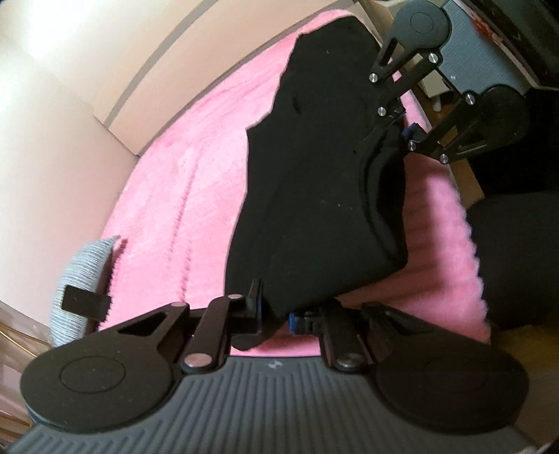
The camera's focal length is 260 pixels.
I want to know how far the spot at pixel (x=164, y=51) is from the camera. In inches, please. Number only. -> 35.0
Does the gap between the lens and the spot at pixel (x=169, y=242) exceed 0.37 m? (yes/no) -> yes
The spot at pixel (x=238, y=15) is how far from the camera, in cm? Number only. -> 75.2
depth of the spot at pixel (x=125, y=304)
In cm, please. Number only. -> 49.5
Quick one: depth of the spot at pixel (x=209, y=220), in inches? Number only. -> 16.5
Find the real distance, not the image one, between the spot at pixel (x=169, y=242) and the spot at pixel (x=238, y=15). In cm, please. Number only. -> 91.6
